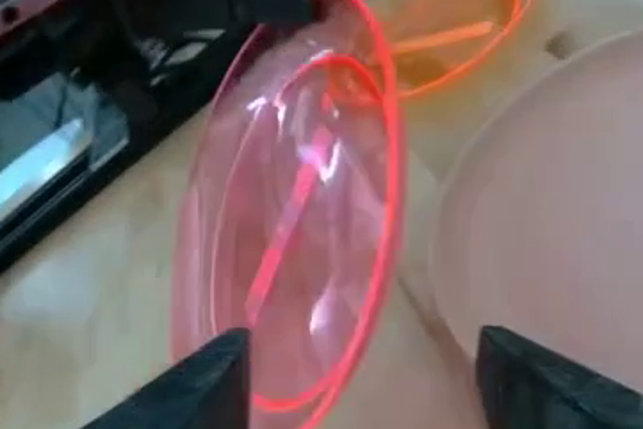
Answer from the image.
the 3d offset from hand to the pink plate at (296, 241) in hand frame Answer: left 1.6 cm, up 0.3 cm and forward 6.7 cm
